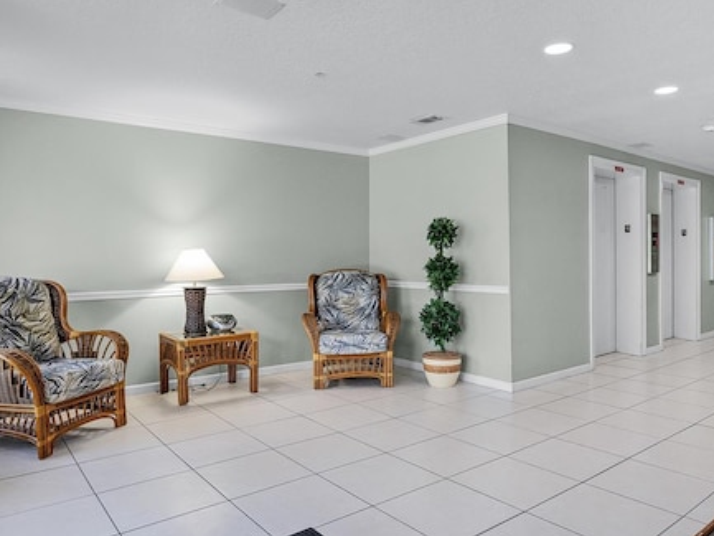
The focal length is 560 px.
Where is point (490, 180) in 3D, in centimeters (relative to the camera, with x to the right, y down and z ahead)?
(122, -80, 508)

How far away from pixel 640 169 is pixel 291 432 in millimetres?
5126

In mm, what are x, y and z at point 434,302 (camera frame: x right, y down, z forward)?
(731, 325, 5264)

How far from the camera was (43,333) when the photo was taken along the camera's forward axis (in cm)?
407

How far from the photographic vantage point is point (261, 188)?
5.79 metres

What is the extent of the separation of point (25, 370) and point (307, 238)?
3.26 metres

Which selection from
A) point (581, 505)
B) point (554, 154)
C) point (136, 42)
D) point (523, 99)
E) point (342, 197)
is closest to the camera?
point (581, 505)

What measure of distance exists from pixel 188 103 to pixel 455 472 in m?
3.45

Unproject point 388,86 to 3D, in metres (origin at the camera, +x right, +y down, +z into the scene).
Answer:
(0.23, -1.33, 4.11)

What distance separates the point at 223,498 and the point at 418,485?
1.00 meters

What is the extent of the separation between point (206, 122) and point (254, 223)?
1.09 meters

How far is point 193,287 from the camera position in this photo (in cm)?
493

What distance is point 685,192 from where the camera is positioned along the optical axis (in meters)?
7.63

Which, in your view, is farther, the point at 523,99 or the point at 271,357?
the point at 271,357

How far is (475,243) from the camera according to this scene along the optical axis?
5.26 meters

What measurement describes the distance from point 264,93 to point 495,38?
6.07 feet

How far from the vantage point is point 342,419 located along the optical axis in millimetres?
4157

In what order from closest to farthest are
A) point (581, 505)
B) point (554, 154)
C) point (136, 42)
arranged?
point (581, 505)
point (136, 42)
point (554, 154)

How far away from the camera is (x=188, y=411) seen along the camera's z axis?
14.5 feet

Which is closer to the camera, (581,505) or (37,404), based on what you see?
(581,505)

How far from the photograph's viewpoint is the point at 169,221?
5222 millimetres

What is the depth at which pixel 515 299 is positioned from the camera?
196 inches

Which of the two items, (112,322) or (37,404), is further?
(112,322)
